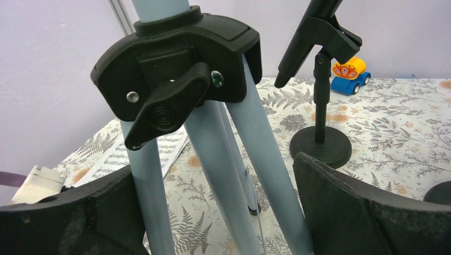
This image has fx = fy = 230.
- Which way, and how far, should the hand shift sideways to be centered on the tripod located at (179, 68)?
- left: 1.7 cm
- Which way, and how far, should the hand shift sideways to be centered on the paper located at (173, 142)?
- left: 13.0 cm
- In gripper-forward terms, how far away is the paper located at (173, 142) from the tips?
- around 25.0 cm
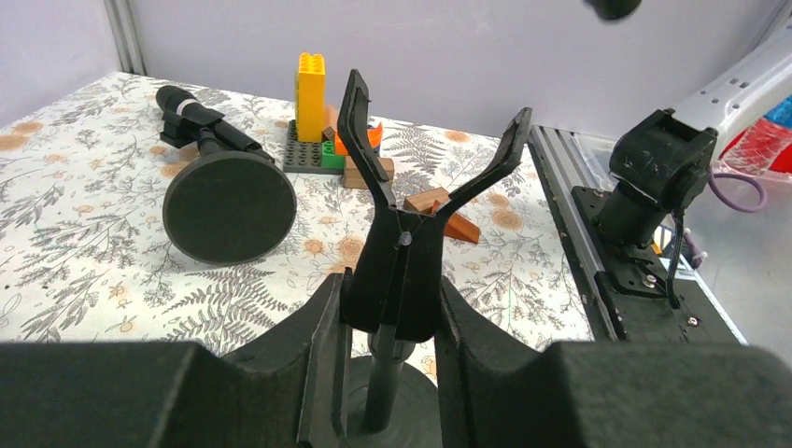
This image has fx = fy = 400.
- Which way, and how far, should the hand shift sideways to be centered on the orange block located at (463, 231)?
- right: 7.6 cm
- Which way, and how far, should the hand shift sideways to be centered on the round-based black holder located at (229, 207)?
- left: 14.3 cm
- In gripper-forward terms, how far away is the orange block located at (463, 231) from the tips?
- around 21.0 cm
